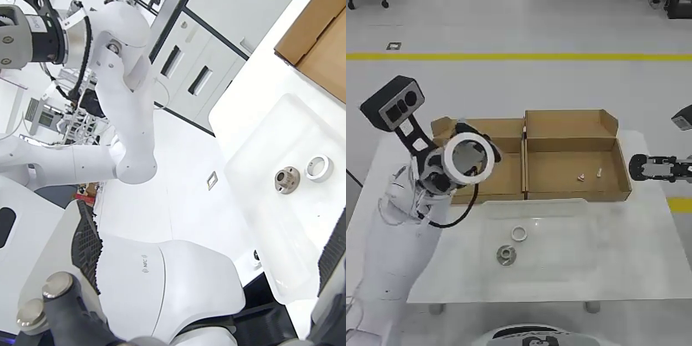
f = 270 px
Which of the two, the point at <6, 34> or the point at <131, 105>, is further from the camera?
point at <131, 105>
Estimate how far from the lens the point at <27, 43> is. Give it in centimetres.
35.8
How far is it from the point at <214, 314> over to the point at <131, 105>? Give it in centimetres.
41.4
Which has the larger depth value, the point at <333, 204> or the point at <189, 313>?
point at <189, 313>
